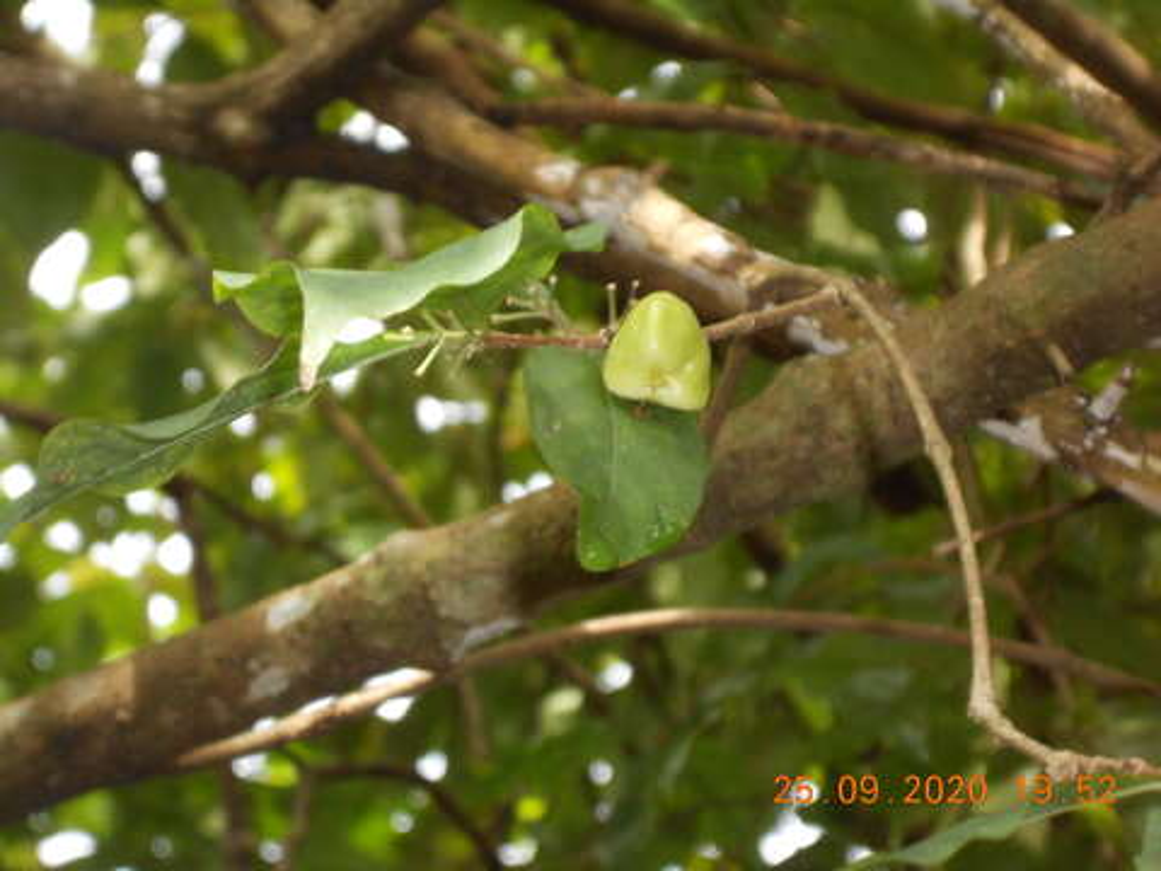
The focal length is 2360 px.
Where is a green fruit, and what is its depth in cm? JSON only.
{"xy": [659, 354], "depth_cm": 45.1}
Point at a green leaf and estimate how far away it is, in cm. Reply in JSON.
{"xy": [405, 284], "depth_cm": 41.0}
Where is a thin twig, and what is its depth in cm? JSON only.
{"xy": [799, 136], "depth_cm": 63.8}
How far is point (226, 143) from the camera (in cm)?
65.7
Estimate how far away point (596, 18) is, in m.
0.724
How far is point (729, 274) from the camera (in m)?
0.556
